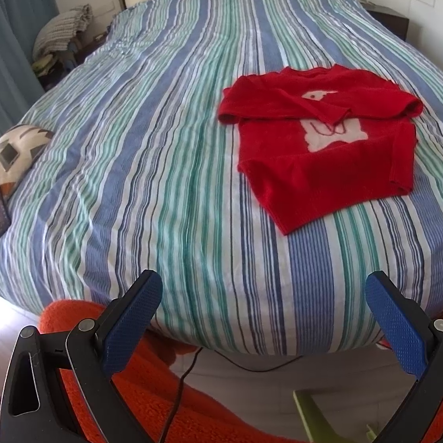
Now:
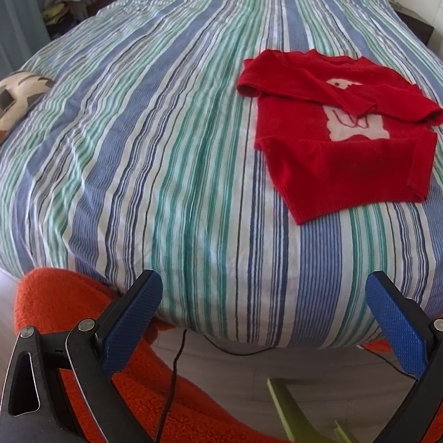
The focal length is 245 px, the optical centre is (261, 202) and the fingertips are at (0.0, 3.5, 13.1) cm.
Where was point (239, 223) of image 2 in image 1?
[230, 242]
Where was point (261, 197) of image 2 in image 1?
[249, 215]
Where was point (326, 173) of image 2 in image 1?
[306, 184]
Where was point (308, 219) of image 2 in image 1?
[294, 229]
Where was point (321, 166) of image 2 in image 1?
[300, 178]
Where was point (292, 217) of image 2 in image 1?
[279, 229]
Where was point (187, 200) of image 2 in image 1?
[183, 227]
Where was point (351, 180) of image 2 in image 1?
[332, 186]
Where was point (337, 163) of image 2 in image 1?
[316, 173]
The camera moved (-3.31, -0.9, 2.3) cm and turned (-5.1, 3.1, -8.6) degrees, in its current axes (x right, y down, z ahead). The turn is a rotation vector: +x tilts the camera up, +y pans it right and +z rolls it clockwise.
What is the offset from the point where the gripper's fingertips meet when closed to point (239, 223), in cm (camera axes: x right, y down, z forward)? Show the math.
Same point in image 1: (230, 242)
Lens distortion: small
With the camera's turn undone = (230, 242) rotated by (5.1, -3.1, 8.6) degrees = (213, 214)
Disparity in x = 213 − 239 = -26 px
Pixels from centre = 213 − 261 = -48 px
Depth = (focal length × move right − pixels from centre × move ahead) / disparity = (245 × (-3.31) − (-48) × 2.3) / (-26) = (-810.95 − (-110.4)) / (-26) = -700.55 / (-26) = 26.9 cm
Right of the camera = (x − centre x) × depth / focal length = (239 − 261) × 26.9 / 245 = -2.4 cm
Down from the camera = (y − centre y) × depth / focal length = (223 − 202) × 26.9 / 245 = 2.3 cm
Offset = (right, down, depth) − fingertips = (-2.4, 2.3, 26.9) − (0.0, 3.5, 13.1) = (-2.4, -1.2, 13.8) cm
Between the fingers? no
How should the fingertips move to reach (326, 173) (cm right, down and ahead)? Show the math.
Same point in image 1: (306, 184)
Lens distortion: small
With the camera's turn undone = (306, 184) rotated by (5.1, -3.1, 8.6) degrees = (297, 168)
Disparity in x = 297 − 326 = -29 px
Pixels from centre = 297 − 261 = 36 px
Depth = (focal length × move right − pixels from centre × move ahead) / disparity = (245 × (-3.31) − 36 × 2.3) / (-29) = (-810.95 − 82.8) / (-29) = -893.75 / (-29) = 30.8 cm
Right of the camera ≈ 8.5 cm
Down from the camera ≈ -3.7 cm
Offset = (right, down, depth) − fingertips = (8.5, -3.7, 30.8) − (0.0, 3.5, 13.1) = (8.5, -7.2, 17.7) cm
Between the fingers? no
